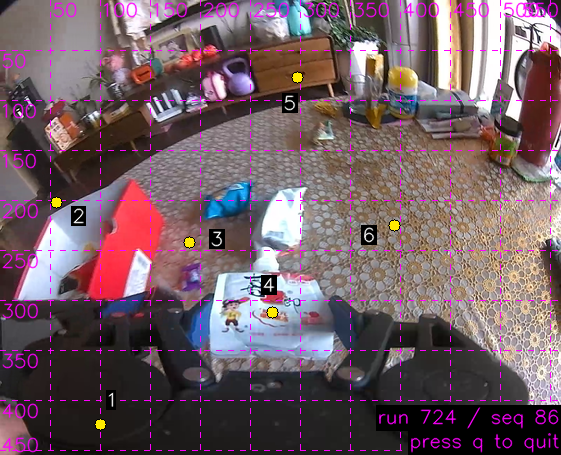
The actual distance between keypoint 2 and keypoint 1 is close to 2.773 m.
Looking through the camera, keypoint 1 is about 0.034 m away.
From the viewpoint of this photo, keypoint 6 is 0.327 m away.
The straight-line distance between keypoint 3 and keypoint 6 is 0.307 m.
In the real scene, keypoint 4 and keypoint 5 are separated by 1.643 m, point to point.
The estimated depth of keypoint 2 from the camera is 1.840 m.
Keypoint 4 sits 0.127 m from the camera.
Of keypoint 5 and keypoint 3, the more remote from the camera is keypoint 5.
